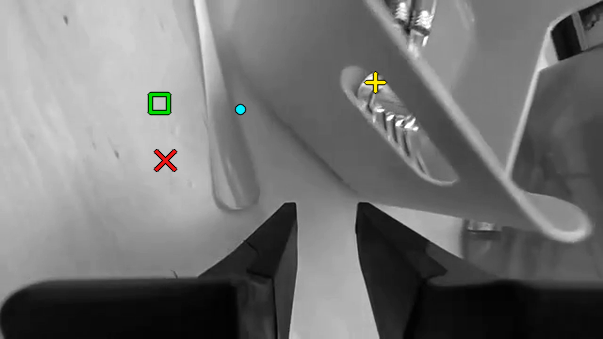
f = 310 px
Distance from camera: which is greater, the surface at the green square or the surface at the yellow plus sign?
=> surface at the yellow plus sign
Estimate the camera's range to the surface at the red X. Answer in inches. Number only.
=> 4.4
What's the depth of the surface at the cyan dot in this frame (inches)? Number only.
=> 5.0
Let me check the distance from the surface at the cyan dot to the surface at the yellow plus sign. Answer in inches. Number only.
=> 2.7
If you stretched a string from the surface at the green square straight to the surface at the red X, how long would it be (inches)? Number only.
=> 0.8
